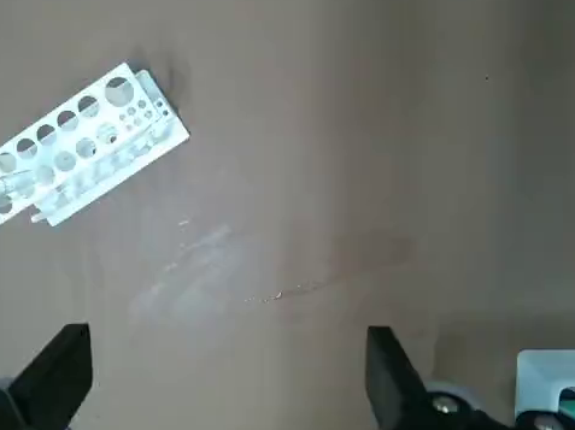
how much sideways and how much vertical for the gripper to target the white test tube rack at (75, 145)
left 191 mm and up 45 mm
I need the approach-axis distance from the fingertips to the white test tube rack.
about 348 mm
